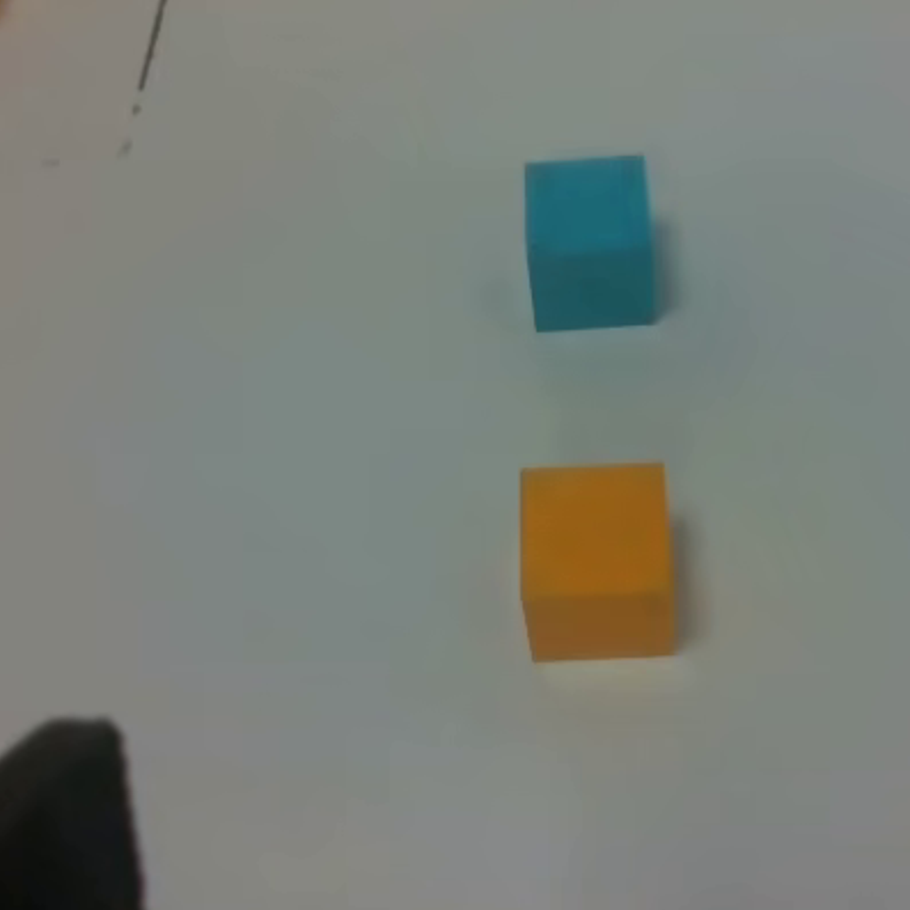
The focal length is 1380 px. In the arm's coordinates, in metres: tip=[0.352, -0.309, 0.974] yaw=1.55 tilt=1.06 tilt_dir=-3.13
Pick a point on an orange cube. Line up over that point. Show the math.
Orange cube: pixel (599, 560)
Spot straight below the gripper: below the picture
Gap right in the picture ≈ 0.002 m
Gap up in the picture ≈ 0.147 m
Picture right, in the arm's axes = (cos(yaw), sin(yaw)) = (cos(1.55), sin(1.55)) = (0.021, 1.000)
Picture up, in the arm's axes = (-sin(yaw), cos(yaw)) = (-1.000, 0.021)
Move = gap right × picture right + gap up × picture up = 0.002 × (0.021, 1.000) + 0.147 × (-1.000, 0.021) = (-0.147, 0.005) m
Target = tip + move = (0.352, -0.309) + (-0.147, 0.005) = (0.205, -0.304) m
Length of the move = √((-0.147)² + 0.005²) = 0.147 m
Already lined up (within 0.02 m)? 0.147 ≥ 0.02, so no
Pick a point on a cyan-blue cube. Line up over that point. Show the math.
Cyan-blue cube: pixel (590, 244)
Spot straight below the gripper: below the picture
Gap right in the picture ≈ 0.003 m
Gap up in the picture ≈ 0.262 m
Picture right, in the arm's axes = (cos(yaw), sin(yaw)) = (cos(1.55), sin(1.55)) = (0.021, 1.000)
Picture up, in the arm's axes = (-sin(yaw), cos(yaw)) = (-1.000, 0.021)
Move = gap right × picture right + gap up × picture up = 0.003 × (0.021, 1.000) + 0.262 × (-1.000, 0.021) = (-0.262, 0.009) m
Target = tip + move = (0.352, -0.309) + (-0.262, 0.009) = (0.090, -0.300) m
Length of the move = √((-0.262)² + 0.009²) = 0.262 m
Already lined up (within 0.02 m)? 0.262 ≥ 0.02, so no
